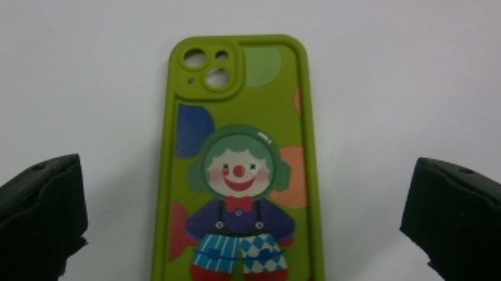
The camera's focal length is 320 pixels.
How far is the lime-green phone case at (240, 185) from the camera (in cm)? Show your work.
Actual span ≈ 7.4 cm
Opposite edges: (159, 185), (317, 185)
Apparent span = 317 - 159 = 158 px
Distance = focal length × actual span / apparent span = 320 × 7.4 / 158 = 15.0 cm
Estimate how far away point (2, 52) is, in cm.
20.3
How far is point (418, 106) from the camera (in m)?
0.170
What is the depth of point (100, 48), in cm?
19.9
